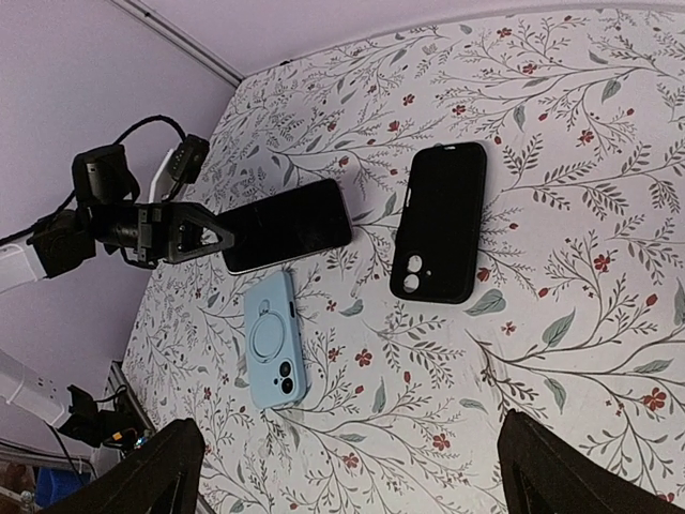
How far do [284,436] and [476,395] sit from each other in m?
0.205

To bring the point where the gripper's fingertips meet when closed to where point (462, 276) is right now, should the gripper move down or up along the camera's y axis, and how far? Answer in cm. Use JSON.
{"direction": "up", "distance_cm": 3.5}

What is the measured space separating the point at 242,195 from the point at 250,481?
0.407 m

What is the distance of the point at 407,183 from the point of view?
0.359m

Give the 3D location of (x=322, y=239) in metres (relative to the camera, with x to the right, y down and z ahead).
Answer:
(-0.021, -0.016, 0.367)

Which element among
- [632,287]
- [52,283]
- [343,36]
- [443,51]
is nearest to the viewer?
[632,287]

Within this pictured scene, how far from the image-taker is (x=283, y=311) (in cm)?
38.9

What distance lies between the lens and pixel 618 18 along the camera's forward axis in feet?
0.832

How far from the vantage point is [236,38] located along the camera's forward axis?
0.635 m

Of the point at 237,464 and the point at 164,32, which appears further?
the point at 164,32

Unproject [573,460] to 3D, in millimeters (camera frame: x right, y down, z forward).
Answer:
(51, 46, 61)

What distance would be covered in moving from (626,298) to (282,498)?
362 millimetres

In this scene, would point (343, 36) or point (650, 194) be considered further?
point (343, 36)

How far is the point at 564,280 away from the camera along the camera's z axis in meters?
0.236

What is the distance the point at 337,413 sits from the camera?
317 mm

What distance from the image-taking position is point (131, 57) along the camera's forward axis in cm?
61.6

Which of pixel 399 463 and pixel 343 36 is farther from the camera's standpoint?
pixel 343 36

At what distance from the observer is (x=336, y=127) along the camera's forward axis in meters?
0.462

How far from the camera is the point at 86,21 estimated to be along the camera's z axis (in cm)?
51.8

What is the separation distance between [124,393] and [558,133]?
2.644ft

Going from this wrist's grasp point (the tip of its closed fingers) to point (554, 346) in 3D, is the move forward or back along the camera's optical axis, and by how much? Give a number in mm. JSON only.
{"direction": "forward", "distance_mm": 132}

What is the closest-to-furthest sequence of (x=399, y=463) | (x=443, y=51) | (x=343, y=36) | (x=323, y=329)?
1. (x=399, y=463)
2. (x=323, y=329)
3. (x=443, y=51)
4. (x=343, y=36)

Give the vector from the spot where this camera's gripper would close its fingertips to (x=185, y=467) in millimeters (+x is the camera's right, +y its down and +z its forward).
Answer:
(-48, 10, -6)

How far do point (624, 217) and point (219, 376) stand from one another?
47.2 centimetres

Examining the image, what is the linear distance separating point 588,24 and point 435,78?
0.637 ft

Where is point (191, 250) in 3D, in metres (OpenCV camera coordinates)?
(-0.167, -0.005, 0.375)

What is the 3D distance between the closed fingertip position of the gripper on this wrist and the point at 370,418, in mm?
222
